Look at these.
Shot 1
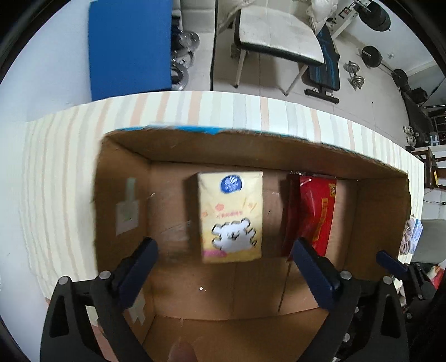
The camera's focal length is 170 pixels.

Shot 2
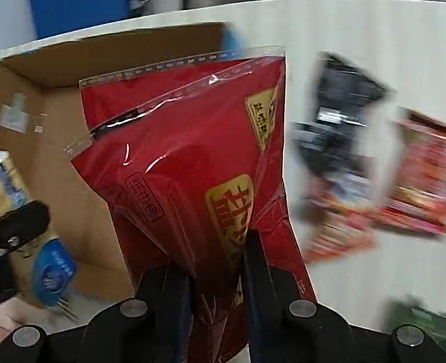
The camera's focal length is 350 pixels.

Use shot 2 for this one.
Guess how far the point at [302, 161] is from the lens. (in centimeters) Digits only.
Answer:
35.7
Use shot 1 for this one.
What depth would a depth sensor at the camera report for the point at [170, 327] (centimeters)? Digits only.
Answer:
17.9
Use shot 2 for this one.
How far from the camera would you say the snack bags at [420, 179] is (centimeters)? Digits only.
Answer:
30.6
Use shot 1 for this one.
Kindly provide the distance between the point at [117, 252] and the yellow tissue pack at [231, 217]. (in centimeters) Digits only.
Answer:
11.3
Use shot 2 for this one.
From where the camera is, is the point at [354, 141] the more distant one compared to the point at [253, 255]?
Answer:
Yes
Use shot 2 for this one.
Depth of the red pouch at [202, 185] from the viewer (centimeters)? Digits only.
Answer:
9.0
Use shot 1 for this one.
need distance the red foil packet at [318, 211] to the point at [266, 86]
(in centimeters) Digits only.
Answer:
100.7
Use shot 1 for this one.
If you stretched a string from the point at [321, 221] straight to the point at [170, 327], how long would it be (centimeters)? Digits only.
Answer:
25.5
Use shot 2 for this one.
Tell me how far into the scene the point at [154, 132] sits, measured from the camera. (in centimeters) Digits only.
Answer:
9.0
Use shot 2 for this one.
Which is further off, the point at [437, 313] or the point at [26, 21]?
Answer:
point at [26, 21]
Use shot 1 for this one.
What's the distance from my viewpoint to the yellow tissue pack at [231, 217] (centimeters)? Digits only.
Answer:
15.7
